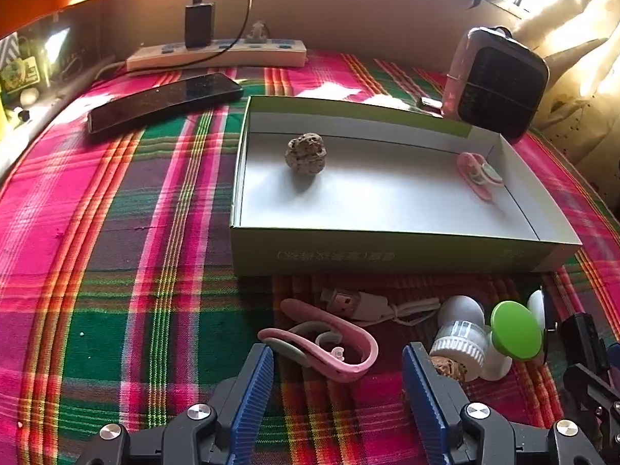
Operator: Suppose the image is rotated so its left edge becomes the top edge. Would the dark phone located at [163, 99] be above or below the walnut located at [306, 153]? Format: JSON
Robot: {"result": "above"}
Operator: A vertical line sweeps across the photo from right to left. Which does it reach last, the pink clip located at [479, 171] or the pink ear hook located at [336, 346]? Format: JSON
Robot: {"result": "the pink ear hook"}
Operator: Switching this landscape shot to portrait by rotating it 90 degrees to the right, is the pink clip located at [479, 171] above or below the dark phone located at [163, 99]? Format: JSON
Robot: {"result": "below"}
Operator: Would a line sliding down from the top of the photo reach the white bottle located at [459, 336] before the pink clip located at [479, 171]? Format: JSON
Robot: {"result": "no"}
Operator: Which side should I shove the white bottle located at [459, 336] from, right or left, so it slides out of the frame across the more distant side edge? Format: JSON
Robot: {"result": "right"}
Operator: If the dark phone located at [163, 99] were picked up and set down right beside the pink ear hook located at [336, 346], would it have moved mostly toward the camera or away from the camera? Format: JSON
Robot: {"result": "toward the camera"}
